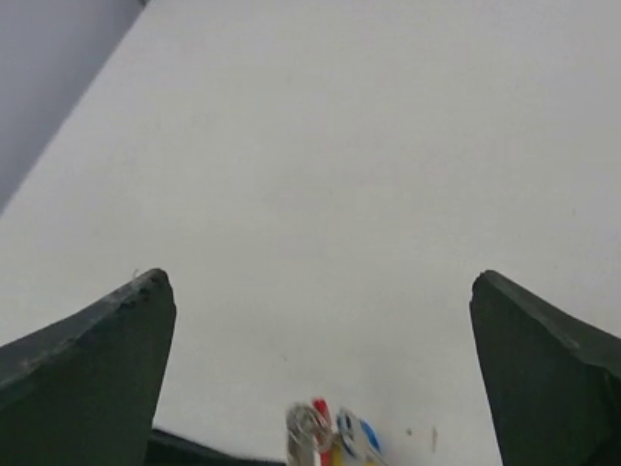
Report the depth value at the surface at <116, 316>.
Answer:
Approximately 11.2 cm.
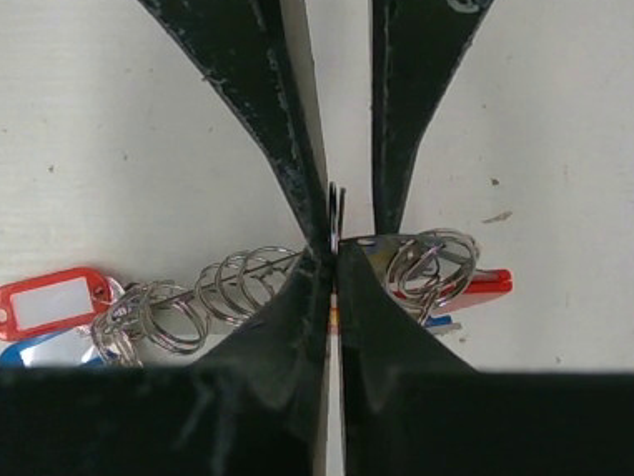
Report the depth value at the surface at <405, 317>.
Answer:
Approximately 10.0 cm.
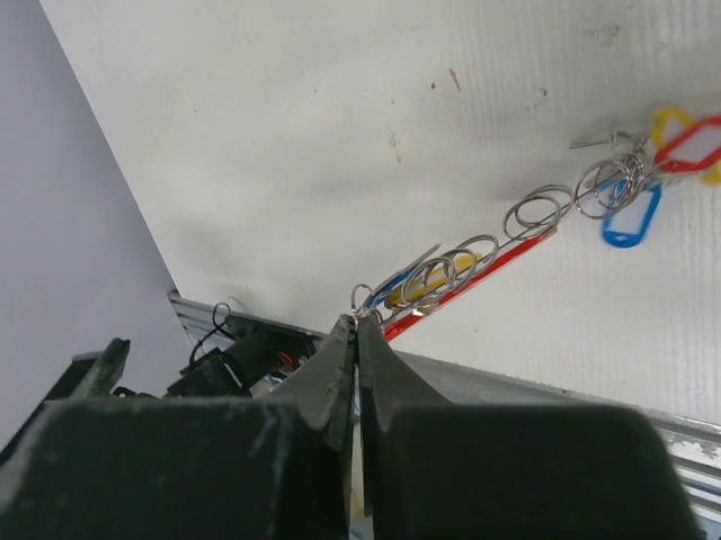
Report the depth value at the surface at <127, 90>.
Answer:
Approximately 55.7 cm.
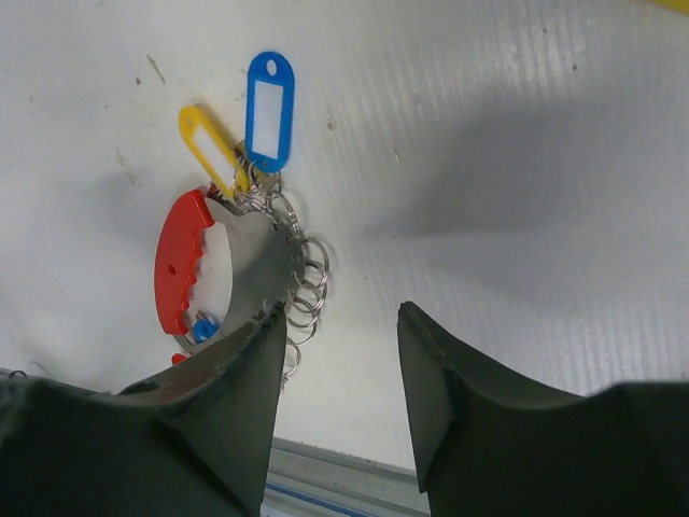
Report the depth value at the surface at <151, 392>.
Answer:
Approximately 7.0 cm.
